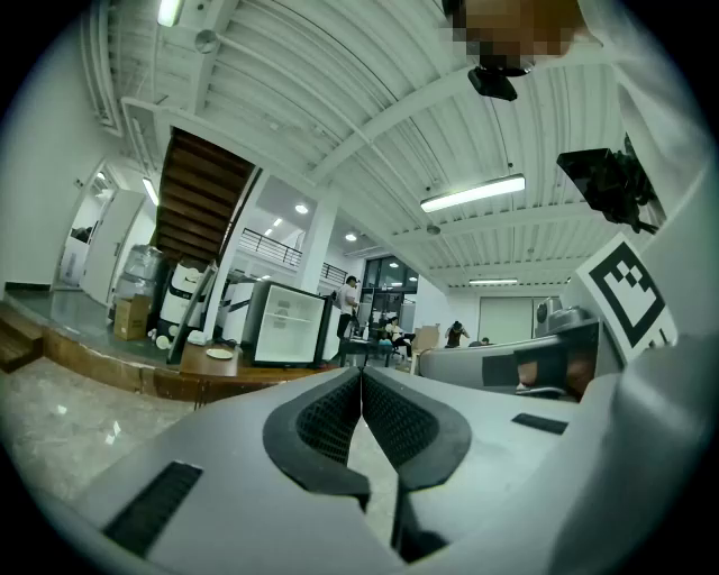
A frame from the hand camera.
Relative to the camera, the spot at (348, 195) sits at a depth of 2.94 m.
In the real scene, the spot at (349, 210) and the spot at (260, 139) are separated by 1.86 m, point to point.
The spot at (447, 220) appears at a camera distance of 3.07 m.
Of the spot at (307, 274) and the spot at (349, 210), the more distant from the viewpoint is the spot at (349, 210).
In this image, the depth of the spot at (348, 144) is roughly 1.79 m.
